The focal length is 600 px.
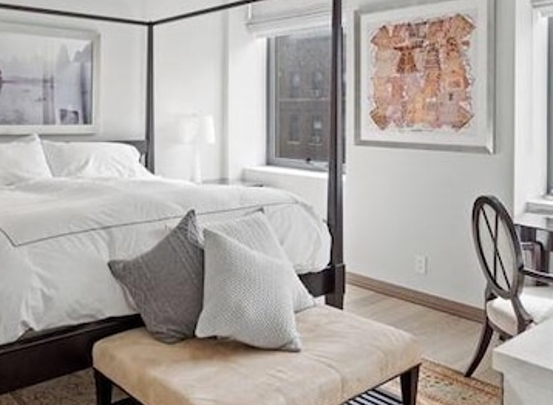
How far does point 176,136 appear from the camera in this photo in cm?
493

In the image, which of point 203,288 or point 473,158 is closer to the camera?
point 203,288

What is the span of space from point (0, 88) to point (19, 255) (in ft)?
7.37

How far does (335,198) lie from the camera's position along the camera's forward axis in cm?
314

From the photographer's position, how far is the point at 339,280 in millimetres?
3225

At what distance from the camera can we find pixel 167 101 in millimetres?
4949

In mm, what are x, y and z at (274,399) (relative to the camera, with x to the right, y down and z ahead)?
(-14, 589, 1905)

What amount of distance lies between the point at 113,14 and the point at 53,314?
9.96 feet

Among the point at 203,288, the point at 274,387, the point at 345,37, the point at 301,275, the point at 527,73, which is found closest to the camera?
the point at 274,387

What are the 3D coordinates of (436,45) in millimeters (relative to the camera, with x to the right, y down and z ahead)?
(990, -984, 3840)

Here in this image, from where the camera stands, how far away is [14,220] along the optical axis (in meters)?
2.24

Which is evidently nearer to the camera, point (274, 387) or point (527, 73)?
point (274, 387)

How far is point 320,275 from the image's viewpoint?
3155 mm

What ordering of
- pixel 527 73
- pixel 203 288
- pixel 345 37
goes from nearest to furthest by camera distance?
pixel 203 288, pixel 527 73, pixel 345 37

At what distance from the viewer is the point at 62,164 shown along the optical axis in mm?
3875

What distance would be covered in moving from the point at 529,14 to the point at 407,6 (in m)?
0.72

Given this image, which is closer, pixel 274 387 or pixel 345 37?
pixel 274 387

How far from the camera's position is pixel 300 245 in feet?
9.92

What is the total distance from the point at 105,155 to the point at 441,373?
2.46 meters

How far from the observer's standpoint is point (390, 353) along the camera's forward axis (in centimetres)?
231

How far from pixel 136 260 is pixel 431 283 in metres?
2.33

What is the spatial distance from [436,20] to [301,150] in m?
1.81

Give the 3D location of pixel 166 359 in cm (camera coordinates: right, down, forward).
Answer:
(-38, 53, 209)
